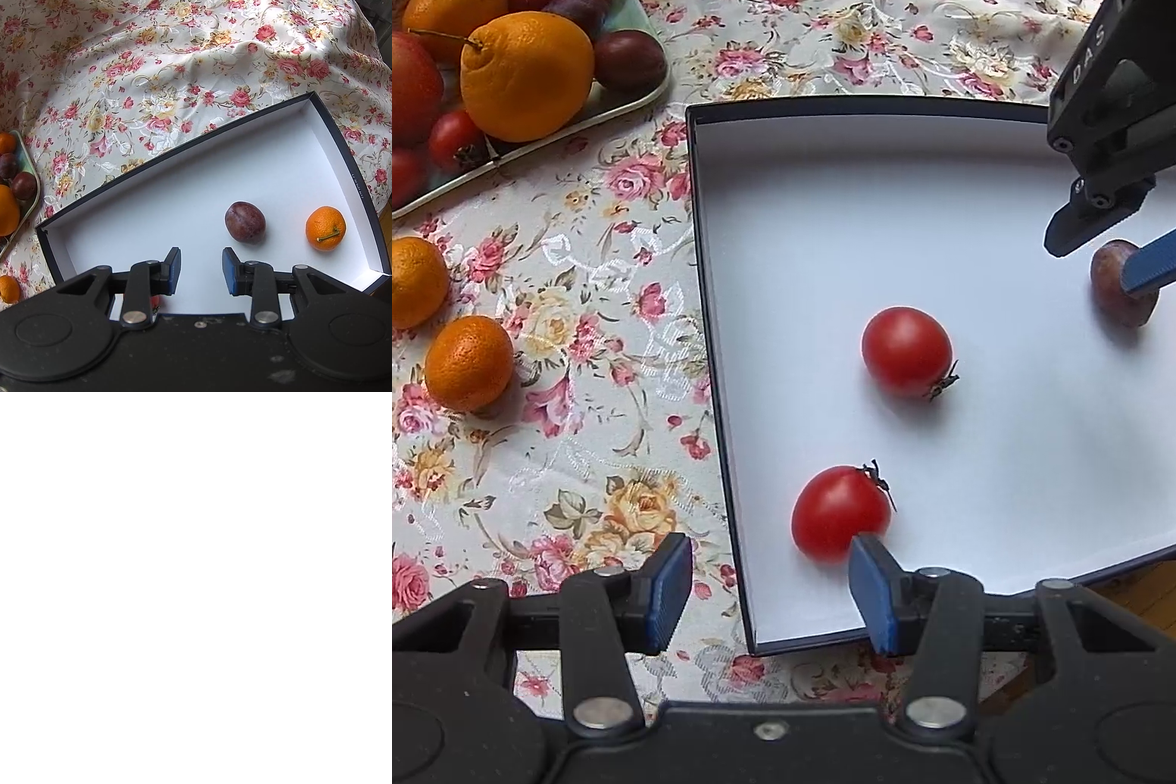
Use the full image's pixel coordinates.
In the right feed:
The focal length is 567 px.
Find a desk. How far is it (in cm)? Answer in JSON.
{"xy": [585, 375], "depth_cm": 22.9}
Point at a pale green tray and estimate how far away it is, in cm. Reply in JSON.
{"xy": [619, 105], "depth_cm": 25.7}
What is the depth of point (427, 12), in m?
0.209
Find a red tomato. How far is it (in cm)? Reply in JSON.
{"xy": [839, 511], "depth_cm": 19.6}
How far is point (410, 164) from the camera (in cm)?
22.8
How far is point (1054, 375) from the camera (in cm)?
23.7
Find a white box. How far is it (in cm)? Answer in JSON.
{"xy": [994, 450], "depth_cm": 22.9}
